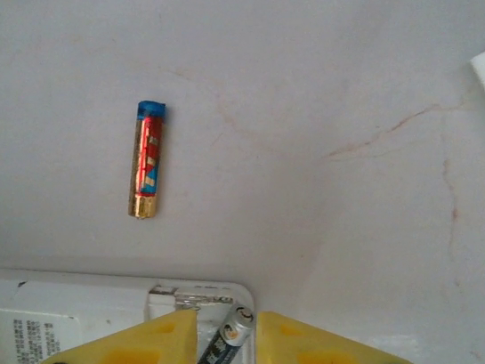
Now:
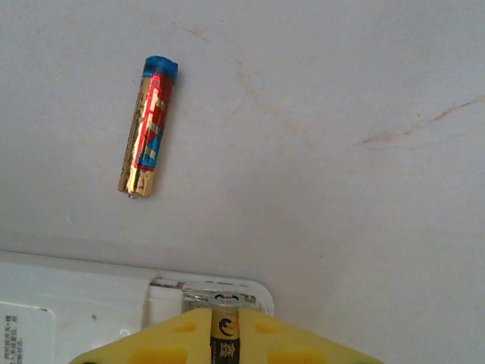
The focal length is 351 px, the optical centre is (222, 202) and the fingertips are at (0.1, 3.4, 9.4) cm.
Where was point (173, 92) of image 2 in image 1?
[164, 127]
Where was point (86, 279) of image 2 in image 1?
[101, 291]
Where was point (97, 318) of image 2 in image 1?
[110, 322]
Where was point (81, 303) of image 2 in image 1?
[98, 311]
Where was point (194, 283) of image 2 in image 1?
[186, 288]
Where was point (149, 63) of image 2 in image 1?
[141, 108]
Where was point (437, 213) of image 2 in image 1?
[401, 212]
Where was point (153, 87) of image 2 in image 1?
[146, 127]
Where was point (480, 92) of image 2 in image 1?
[432, 101]
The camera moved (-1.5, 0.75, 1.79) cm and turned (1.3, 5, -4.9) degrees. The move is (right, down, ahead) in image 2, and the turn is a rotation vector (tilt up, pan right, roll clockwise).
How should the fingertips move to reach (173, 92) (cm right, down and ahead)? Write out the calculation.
Same point in image 1: (164, 127)
Lens distortion: small
With the camera's turn undone = (164, 127) rotated by (-1.3, -5, 4.9) degrees = (139, 128)
Parallax in y = 128 - 92 = 36 px
Pixels from centre = 128 - 202 = -74 px
Depth = (focal length · move down - pixels from centre · move ahead) / parallax = (351 · 0.75 - (-74) · 1.79) / 36 = (263.25 - (-132.46)) / 36 = 395.71 / 36 = 11.0 cm
Right of the camera = (x - centre x) · depth / focal length = (173 - 222) · 11.0 / 351 = -1.5 cm
Down from the camera = (y - centre y) · depth / focal length = (92 - 202) · 11.0 / 351 = -3.4 cm
Offset = (right, down, depth) - fingertips = (-1.5, -3.4, 11.0) - (0.1, 3.4, 9.4) = (-1.6, -6.8, 1.6) cm
Would the fingertips close on that exact spot? no
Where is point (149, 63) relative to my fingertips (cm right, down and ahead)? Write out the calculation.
Same point in image 1: (141, 108)
Lens distortion: small
With the camera's turn undone = (141, 108) rotated by (-1.3, -5, 4.9) degrees = (117, 106)
Parallax in y = 106 - 63 = 43 px
Pixels from centre = 106 - 202 = -96 px
Depth = (focal length · move down - pixels from centre · move ahead) / parallax = (351 · 0.75 - (-96) · 1.79) / 43 = (263.25 - (-171.84)) / 43 = 435.09 / 43 = 10.1 cm
Right of the camera = (x - centre x) · depth / focal length = (149 - 222) · 10.1 / 351 = -2.1 cm
Down from the camera = (y - centre y) · depth / focal length = (63 - 202) · 10.1 / 351 = -4.0 cm
Offset = (right, down, depth) - fingertips = (-2.1, -4.0, 10.1) - (0.1, 3.4, 9.4) = (-2.2, -7.4, 0.7) cm
Would the fingertips close on that exact spot? no
